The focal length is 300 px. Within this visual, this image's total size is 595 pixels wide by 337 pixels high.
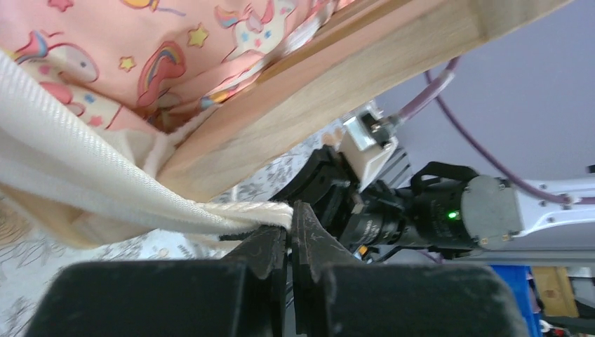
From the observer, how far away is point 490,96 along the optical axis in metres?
0.62

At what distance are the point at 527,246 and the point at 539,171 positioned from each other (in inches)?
6.76

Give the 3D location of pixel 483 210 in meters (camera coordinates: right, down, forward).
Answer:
(0.137, 0.029, 0.223)

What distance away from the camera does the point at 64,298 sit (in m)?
0.03

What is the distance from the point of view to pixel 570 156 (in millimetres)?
578

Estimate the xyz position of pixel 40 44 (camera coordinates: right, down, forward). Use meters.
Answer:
(-0.095, -0.047, 0.110)

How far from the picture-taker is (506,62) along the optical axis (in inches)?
23.00

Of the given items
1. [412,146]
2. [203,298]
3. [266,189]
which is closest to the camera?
[203,298]

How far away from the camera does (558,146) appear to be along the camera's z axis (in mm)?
584

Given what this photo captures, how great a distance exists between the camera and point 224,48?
6.91 inches

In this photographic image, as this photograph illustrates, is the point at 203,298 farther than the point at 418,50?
No

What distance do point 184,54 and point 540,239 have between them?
2.558 feet

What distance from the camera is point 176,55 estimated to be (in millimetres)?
157

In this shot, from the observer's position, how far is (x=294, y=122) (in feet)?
0.34

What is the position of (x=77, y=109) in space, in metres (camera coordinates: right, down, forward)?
(-0.086, -0.024, 0.116)

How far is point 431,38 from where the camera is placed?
0.09 meters

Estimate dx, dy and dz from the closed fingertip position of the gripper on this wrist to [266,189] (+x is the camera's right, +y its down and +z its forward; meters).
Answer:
(-0.038, 0.004, 0.234)

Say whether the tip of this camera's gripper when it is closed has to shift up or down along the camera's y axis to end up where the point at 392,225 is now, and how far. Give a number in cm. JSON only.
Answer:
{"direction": "down", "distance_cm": 2.9}

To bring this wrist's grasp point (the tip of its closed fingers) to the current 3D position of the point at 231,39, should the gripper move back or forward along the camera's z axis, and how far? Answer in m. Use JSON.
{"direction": "forward", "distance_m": 0.028}

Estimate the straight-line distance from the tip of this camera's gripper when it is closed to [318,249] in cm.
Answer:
6.5

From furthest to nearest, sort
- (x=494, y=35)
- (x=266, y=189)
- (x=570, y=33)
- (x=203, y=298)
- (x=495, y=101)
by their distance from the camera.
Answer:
(x=495, y=101)
(x=570, y=33)
(x=266, y=189)
(x=494, y=35)
(x=203, y=298)

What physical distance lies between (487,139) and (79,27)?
725 millimetres

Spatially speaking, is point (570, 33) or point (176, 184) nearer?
point (176, 184)

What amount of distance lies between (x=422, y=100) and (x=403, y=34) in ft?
0.41

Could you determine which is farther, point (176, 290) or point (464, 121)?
point (464, 121)

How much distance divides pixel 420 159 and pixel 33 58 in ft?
2.46
